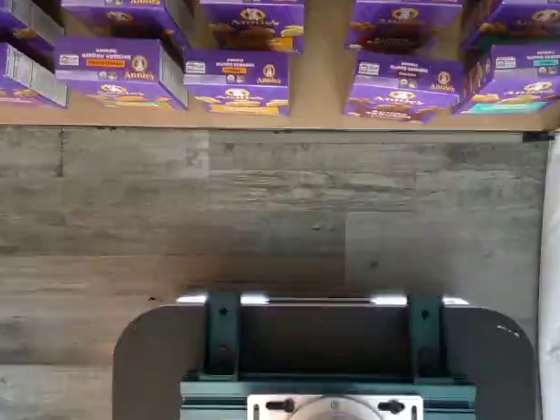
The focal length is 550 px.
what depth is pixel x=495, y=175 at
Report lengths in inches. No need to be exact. 39 inches
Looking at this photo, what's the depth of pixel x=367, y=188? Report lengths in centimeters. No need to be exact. 99 centimeters
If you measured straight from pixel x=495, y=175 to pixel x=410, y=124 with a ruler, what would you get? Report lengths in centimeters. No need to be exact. 19 centimeters
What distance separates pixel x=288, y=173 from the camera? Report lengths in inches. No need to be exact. 39 inches
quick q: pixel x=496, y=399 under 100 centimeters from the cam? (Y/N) Y
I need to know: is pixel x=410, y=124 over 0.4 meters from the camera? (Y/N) Y
